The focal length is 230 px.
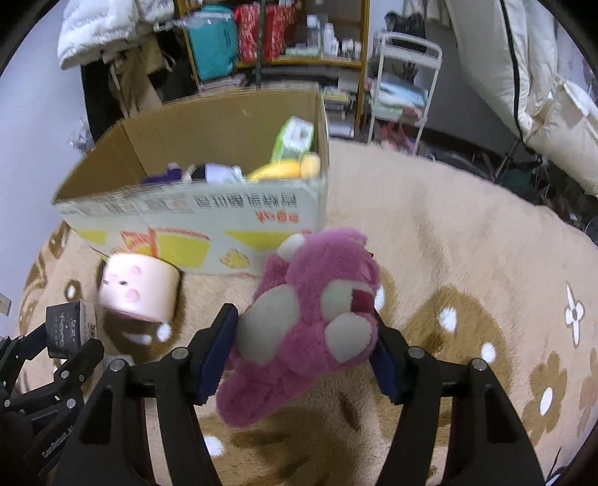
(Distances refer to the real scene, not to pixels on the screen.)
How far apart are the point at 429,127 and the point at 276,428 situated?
1.370 m

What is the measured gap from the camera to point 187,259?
0.582 feet

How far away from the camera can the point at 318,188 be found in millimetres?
112

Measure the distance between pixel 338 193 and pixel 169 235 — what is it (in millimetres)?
185

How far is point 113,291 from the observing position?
0.472 feet

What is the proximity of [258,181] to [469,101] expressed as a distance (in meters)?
1.320

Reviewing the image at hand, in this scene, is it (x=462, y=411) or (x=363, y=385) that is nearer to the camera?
(x=462, y=411)

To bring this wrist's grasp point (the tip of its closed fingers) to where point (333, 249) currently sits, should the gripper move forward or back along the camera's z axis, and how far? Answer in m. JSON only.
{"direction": "back", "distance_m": 0.027}

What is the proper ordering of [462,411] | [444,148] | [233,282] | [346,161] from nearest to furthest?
[462,411] → [233,282] → [346,161] → [444,148]

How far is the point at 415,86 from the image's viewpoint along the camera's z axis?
2.091 feet

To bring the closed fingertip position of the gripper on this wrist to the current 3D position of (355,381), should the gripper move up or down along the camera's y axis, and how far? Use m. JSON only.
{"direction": "down", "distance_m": 0.067}

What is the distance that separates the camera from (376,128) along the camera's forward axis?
33.24 inches

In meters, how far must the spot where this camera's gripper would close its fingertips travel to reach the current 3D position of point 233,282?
0.093

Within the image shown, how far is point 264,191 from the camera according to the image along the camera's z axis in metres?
0.113

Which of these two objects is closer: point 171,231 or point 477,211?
point 171,231

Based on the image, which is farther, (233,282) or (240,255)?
(233,282)

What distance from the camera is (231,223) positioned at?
5.34 inches

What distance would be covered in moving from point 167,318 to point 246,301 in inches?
2.87

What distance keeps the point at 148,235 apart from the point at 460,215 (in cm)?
33.1

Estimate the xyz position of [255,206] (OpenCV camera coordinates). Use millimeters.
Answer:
(-23, -22, 122)

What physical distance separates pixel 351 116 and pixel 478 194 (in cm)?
74.5

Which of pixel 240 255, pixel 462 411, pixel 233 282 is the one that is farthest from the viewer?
pixel 233 282

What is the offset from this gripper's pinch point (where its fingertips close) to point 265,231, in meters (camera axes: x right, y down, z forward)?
(-0.021, -0.047, 0.013)

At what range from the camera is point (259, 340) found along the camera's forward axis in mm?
101

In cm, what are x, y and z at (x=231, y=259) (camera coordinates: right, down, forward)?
(-5.2, 0.9, 17.4)

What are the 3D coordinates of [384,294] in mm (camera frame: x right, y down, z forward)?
(77, 42, 192)

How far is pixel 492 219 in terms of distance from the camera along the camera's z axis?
0.770ft
